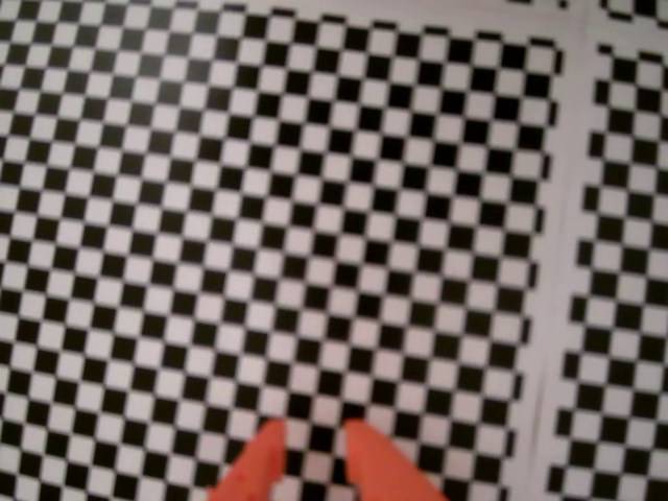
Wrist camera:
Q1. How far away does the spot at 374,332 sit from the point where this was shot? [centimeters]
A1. 7.6 centimeters

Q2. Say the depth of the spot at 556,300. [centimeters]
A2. 7.5 centimeters

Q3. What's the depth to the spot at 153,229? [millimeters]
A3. 79 millimeters

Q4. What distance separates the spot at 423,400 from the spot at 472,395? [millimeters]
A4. 10 millimeters

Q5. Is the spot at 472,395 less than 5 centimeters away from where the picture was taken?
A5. no

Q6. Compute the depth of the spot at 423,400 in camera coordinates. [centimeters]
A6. 7.5 centimeters

